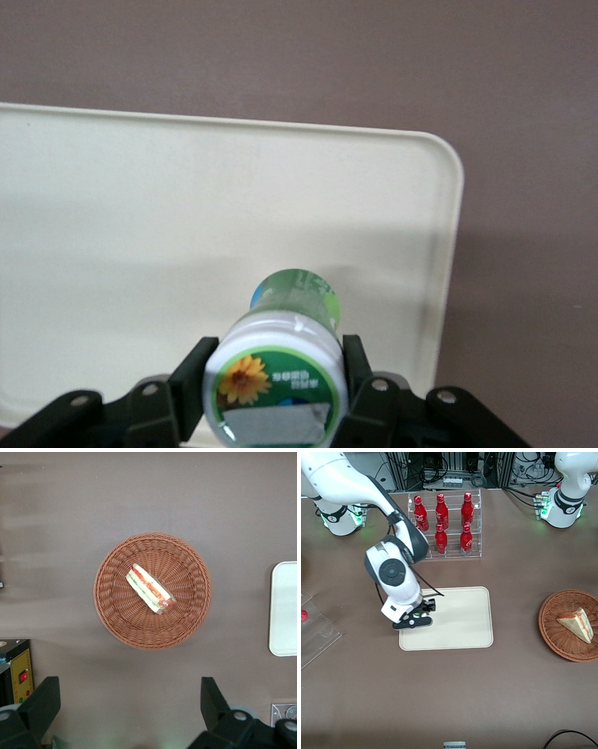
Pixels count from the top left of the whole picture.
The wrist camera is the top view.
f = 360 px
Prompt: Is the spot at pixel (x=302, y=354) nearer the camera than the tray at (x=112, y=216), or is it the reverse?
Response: the spot at pixel (x=302, y=354)

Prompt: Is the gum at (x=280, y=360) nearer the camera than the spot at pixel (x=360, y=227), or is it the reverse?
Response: the gum at (x=280, y=360)

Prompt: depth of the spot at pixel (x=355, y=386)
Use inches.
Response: about 4.4 in

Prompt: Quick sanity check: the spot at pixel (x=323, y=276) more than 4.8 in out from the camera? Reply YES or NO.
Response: YES

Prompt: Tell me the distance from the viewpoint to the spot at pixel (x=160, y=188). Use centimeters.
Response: about 27.7 cm

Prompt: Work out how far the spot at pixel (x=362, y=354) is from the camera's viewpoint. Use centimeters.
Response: about 12.6 cm

